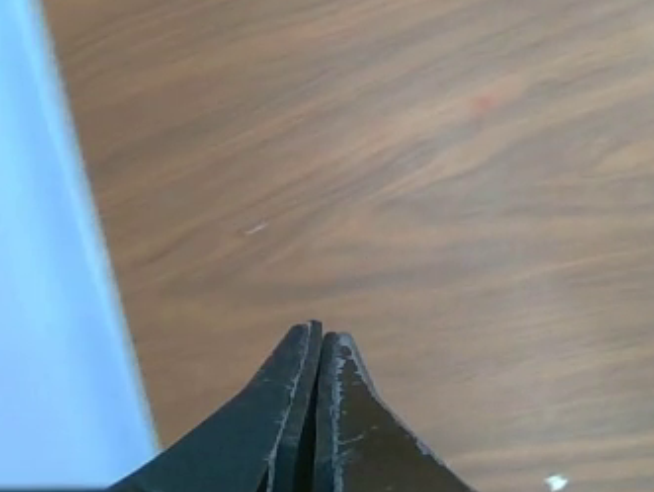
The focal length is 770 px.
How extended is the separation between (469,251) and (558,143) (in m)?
0.070

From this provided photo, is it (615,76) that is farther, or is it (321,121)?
(321,121)

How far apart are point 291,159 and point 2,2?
0.694 ft

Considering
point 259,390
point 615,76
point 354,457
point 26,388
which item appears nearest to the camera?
point 354,457

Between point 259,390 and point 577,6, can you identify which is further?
point 577,6

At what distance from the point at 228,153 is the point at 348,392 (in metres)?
0.331

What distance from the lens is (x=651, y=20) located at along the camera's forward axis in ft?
1.146

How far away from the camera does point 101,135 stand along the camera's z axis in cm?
45.3

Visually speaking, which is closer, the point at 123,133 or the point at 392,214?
the point at 392,214

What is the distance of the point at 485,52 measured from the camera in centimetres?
37.6

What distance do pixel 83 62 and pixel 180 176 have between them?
9.1 cm

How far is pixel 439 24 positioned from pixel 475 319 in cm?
15.1

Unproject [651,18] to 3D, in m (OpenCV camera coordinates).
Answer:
(0.152, -0.107, 0.349)

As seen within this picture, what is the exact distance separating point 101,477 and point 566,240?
0.309 m

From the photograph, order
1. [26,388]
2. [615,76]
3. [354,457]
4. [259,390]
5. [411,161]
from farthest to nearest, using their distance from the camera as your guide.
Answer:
[26,388], [411,161], [615,76], [259,390], [354,457]

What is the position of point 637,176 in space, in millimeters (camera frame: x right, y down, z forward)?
(148, -33, 360)

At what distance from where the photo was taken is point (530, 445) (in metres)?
0.392

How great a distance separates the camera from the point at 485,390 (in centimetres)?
39.7

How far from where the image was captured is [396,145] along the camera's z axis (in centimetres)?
39.6

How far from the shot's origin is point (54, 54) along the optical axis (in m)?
0.457

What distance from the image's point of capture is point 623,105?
0.358 metres

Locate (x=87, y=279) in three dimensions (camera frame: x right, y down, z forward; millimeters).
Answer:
(-143, 20, 470)

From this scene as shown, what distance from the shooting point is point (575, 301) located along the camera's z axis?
37.6 cm
